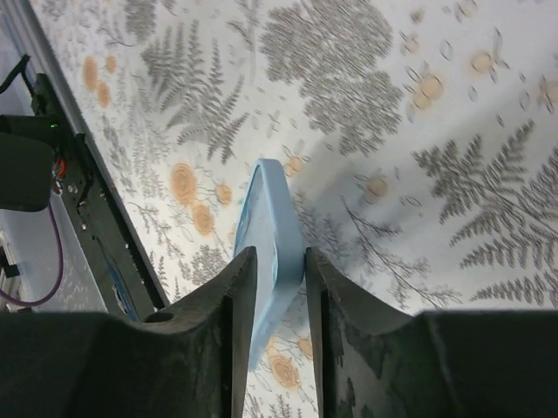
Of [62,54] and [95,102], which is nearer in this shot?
[95,102]

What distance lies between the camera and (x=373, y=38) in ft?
0.621

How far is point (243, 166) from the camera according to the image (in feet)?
0.879

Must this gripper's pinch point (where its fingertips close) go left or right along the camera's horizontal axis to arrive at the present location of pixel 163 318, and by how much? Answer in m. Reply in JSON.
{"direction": "left", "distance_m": 0.024}

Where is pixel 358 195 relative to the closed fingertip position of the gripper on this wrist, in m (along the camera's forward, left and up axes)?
(0.060, -0.049, 0.030)

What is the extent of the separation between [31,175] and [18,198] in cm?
2.3

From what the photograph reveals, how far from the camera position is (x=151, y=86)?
1.085 ft

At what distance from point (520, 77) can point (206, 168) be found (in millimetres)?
227

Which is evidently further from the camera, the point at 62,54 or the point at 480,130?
the point at 62,54

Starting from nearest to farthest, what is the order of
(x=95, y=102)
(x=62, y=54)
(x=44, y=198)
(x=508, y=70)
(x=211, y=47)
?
1. (x=508, y=70)
2. (x=44, y=198)
3. (x=211, y=47)
4. (x=95, y=102)
5. (x=62, y=54)

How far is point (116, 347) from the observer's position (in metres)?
0.034

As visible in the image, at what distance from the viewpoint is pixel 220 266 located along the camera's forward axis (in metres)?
0.306

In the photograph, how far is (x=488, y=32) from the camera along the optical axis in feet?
0.511

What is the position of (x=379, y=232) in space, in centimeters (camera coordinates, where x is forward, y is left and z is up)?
(20.5, -5.8, -1.2)

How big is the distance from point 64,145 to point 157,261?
23.2 centimetres

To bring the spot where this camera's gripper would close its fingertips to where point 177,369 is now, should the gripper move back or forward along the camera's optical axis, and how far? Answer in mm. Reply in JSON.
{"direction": "back", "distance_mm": 97}

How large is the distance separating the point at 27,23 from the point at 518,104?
653mm

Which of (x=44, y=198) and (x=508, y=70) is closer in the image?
(x=508, y=70)

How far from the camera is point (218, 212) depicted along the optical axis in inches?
11.64

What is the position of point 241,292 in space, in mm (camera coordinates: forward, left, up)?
(101, 12, -24)

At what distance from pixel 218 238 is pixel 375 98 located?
0.176m

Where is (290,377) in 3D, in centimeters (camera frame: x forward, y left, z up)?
(27.1, -0.7, -13.2)

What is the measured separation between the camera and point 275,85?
23.7cm

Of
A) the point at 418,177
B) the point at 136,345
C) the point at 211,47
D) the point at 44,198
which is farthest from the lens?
the point at 211,47

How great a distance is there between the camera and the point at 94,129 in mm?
421

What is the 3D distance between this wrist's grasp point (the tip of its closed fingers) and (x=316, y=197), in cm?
8.9

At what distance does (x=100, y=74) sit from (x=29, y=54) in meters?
0.239
